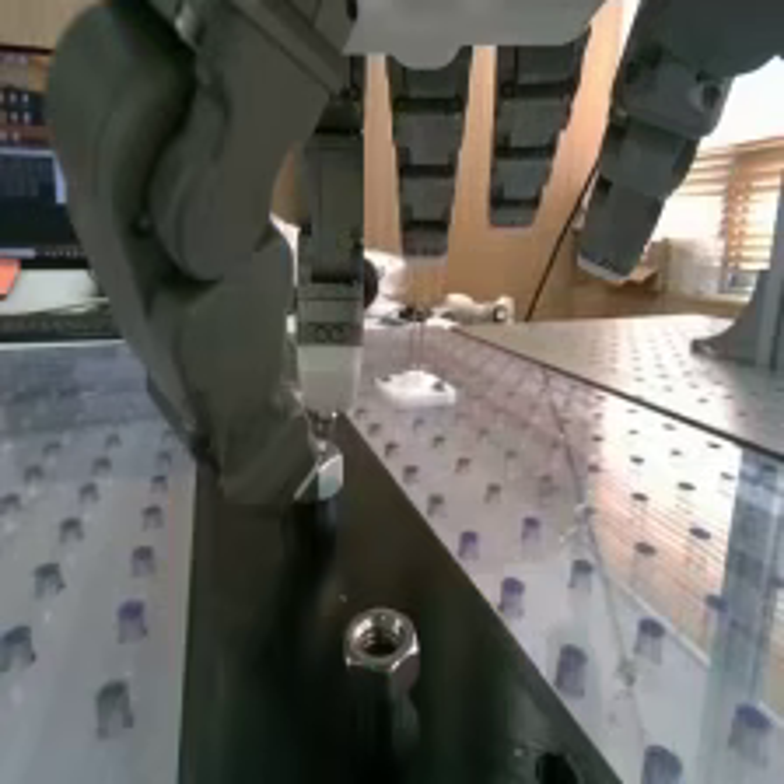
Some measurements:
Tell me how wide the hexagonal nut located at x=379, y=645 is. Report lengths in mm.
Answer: 13 millimeters
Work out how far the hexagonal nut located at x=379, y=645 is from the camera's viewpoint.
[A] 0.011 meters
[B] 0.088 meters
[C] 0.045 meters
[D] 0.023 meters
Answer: [B] 0.088 meters
